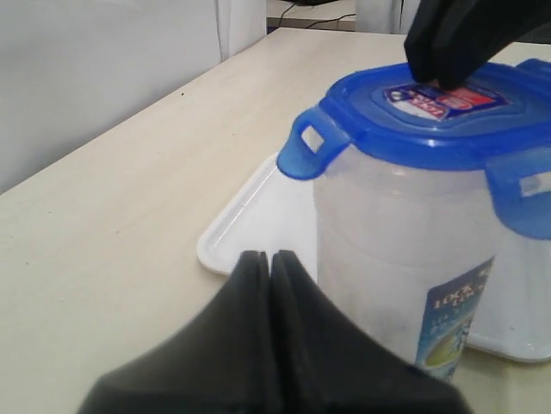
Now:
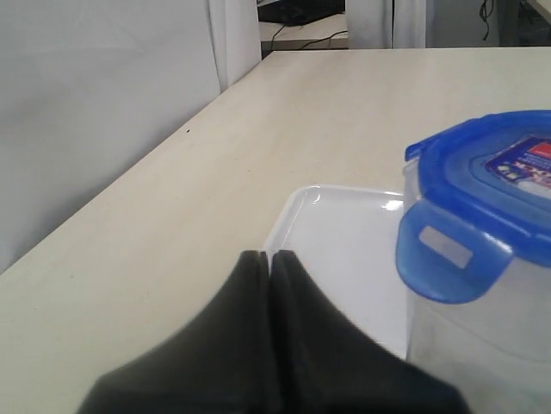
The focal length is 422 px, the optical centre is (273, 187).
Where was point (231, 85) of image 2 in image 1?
[232, 56]
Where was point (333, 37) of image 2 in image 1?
[342, 19]
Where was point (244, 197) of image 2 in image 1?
[224, 157]
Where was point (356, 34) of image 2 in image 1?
[364, 19]
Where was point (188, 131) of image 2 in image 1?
[182, 94]
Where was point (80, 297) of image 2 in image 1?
[55, 232]
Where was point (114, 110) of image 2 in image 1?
[110, 65]
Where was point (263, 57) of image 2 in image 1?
[269, 32]
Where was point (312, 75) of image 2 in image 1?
[313, 53]
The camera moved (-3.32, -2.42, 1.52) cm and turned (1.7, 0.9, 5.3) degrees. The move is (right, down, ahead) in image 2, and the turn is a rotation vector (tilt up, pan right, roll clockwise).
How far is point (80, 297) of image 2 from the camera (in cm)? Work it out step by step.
In image 1: (55, 232)
Lens distortion: small
Corrected for the turn = (55, 232) rotated by (-1.7, -0.9, -5.3) degrees = (51, 266)
Shift in y = 266 - 297 = -31 px
Pixels from centre = 266 - 187 = 79 px
Depth = (focal length × move down - pixels from centre × move ahead) / shift = (422 × (-2.42) - 79 × 1.52) / (-31) = (-1021.24 - 120.08) / (-31) = -1141.32 / (-31) = 36.8 cm
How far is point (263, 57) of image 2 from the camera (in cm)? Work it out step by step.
In image 1: (269, 32)
Lens distortion: small
Corrected for the turn = (269, 32) rotated by (-1.7, -0.9, -5.3) degrees = (249, 47)
Shift in x = 249 - 263 = -14 px
Pixels from centre = 249 - 273 = -24 px
Depth = (focal length × move right - pixels from centre × move ahead) / shift = (422 × (-3.32) - (-24) × 1.52) / (-14) = (-1401.04 - (-36.48)) / (-14) = -1364.56 / (-14) = 97.5 cm
